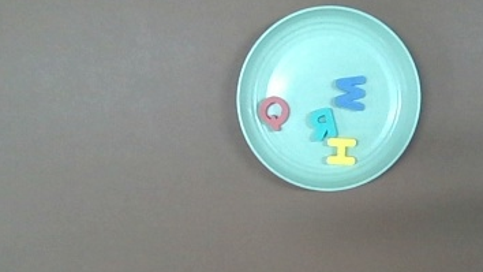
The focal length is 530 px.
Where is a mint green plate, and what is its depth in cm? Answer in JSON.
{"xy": [288, 94], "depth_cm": 59.5}
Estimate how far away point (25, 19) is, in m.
0.60
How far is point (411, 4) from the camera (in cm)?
58.6
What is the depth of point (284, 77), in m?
0.59
